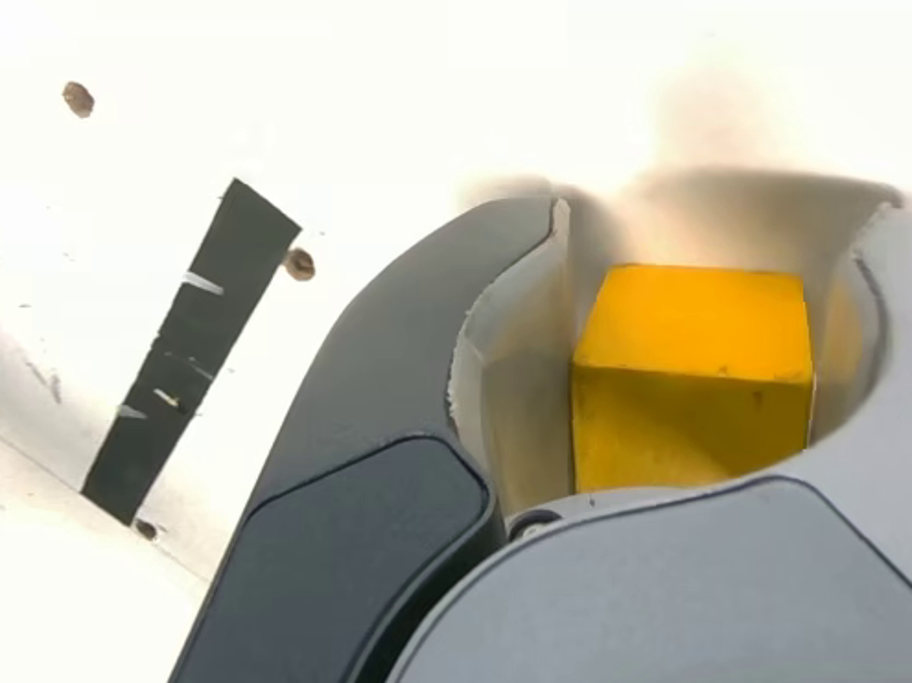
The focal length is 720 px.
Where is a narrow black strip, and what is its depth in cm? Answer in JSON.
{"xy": [249, 236], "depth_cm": 17.7}
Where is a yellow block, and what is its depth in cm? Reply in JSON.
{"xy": [691, 365], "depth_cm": 11.8}
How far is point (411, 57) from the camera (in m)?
0.15
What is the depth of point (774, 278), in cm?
14.7
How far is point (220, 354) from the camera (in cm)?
19.8
